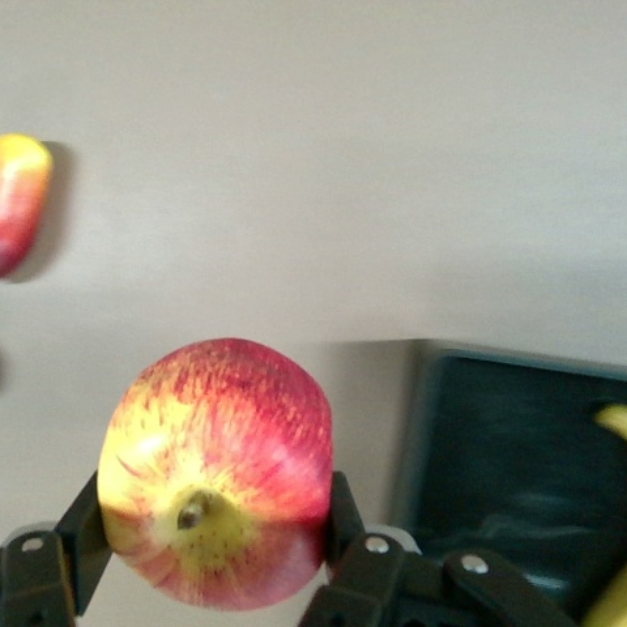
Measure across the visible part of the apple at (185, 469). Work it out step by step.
Physical size ≈ 5.9 cm
Edge pixels: (100, 461), (329, 483)
Size in the image = √((329 − 100)² + (483 − 461)²) = 230 px
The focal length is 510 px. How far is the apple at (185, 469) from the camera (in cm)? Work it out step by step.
Depth = focal length × physical size ÷ size in the image = 510 × 5.9 ÷ 230 = 13.1 cm
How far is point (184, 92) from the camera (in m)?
0.385
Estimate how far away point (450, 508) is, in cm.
39.4
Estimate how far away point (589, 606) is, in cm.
38.8
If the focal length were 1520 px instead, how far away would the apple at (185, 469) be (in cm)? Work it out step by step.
Depth = focal length × physical size ÷ size in the image = 1520 × 5.9 ÷ 230 = 39.0 cm
